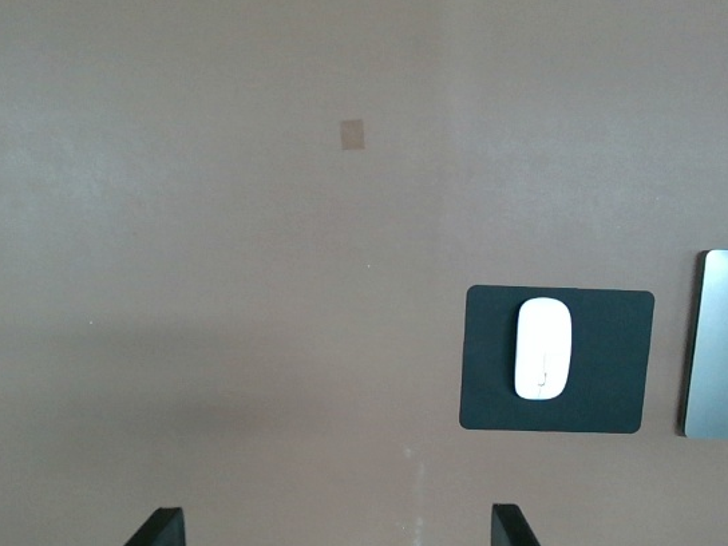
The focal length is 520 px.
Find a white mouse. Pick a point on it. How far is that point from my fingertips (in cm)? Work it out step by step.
Where the fingertips would meet: at (341, 515), depth ≈ 16.4 cm
White mouse: at (543, 345), depth ≈ 55.2 cm
Ahead = object depth - fingertip depth = 55.2 - 16.4 = 38.8 cm
Right of the fingertips ≈ 19.2 cm
Down from the fingertips ≈ -3.4 cm
Total distance = √(ahead² + right² + down²) = √(38.8² + 19.2² + (-3.4)²) = 43.4 cm
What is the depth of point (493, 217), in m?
0.55
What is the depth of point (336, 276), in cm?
55.7
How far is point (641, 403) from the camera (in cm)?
58.0
